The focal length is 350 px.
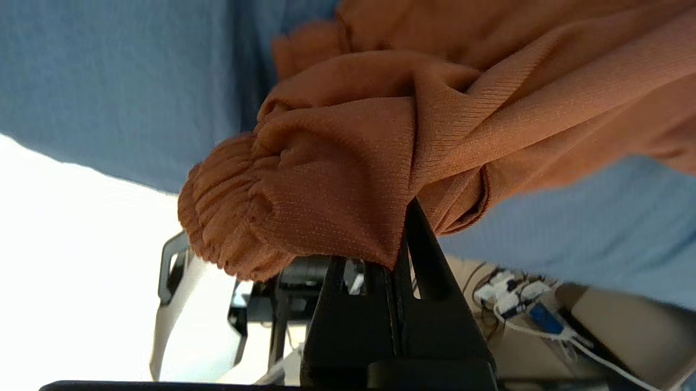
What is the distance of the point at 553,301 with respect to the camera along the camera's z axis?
140.6 cm

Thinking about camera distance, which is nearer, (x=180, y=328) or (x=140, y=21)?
(x=140, y=21)

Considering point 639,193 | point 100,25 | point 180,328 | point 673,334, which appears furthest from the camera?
point 673,334

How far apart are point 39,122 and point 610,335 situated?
60.13 inches

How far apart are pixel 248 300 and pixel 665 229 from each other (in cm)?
72.9

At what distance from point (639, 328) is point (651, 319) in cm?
4.4

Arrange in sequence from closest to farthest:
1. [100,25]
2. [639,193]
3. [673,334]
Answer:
[100,25]
[639,193]
[673,334]

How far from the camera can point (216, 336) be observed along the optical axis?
760mm

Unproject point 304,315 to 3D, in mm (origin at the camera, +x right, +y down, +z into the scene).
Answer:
(-97, 258, 779)

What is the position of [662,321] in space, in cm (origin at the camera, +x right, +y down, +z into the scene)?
(94.2, 37.0, 105.5)

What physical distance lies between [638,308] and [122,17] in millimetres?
1491

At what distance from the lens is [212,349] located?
2.552 ft

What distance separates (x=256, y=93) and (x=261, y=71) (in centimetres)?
1.2

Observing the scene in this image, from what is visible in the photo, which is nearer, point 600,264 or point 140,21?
point 140,21

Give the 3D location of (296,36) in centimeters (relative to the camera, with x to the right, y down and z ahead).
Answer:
(-2.7, -8.3, 18.2)

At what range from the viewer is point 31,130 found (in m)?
0.21

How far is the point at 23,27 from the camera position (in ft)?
0.57

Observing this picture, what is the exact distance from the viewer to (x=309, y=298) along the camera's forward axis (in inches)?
30.73

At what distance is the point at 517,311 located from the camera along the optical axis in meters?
1.39

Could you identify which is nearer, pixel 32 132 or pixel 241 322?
pixel 32 132

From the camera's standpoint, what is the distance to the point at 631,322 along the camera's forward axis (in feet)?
3.74

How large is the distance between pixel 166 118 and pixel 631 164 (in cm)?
38.3

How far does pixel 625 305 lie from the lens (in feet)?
3.87
